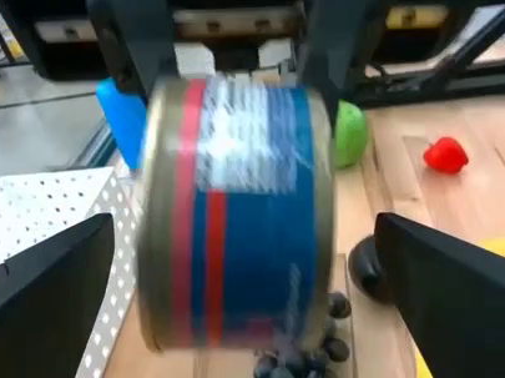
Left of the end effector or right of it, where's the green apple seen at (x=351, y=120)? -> right
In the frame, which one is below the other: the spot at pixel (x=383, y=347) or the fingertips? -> the spot at pixel (x=383, y=347)
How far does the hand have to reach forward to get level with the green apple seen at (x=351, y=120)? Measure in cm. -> around 37.2cm
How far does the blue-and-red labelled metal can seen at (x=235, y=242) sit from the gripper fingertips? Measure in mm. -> around 22mm
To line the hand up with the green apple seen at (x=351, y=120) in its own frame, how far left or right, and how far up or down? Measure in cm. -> 15.8cm right and 6.8cm down
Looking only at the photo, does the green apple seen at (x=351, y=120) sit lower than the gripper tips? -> no
